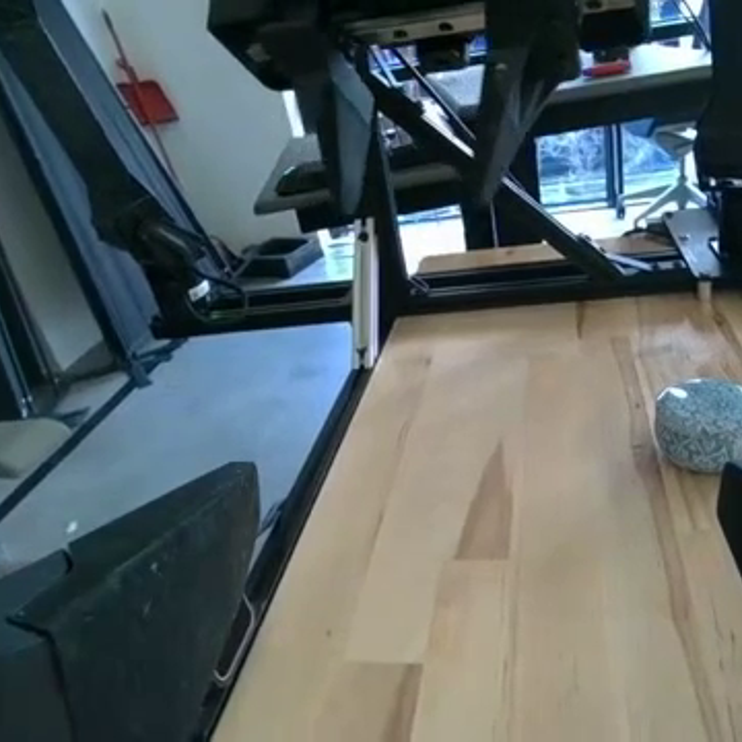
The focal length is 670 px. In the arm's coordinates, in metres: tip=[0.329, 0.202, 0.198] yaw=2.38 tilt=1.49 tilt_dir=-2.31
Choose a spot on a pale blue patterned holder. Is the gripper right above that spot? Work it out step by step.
Pale blue patterned holder: at (707, 409)
Where the gripper would land: below the image
Error right in the image ≈ 0.123 m
Error up in the image ≈ 0.268 m
Image right, in the arm's axes = (cos(yaw), sin(yaw)) = (cos(2.38), sin(2.38)) = (-0.724, 0.690)
Image up, in the arm's axes = (-sin(yaw), cos(yaw)) = (-0.690, -0.724)
Move = error right × image right + error up × image up = 0.123 × (-0.724, 0.690) + 0.268 × (-0.690, -0.724) = (-0.274, -0.109) m
Target = tip + move = (0.329, 0.202) + (-0.274, -0.109) = (0.055, 0.093) m
Length of the move = √((-0.274)² + (-0.109)²) = 0.295 m
Lined up (within 0.02 m)? 0.295 ≥ 0.02, so no
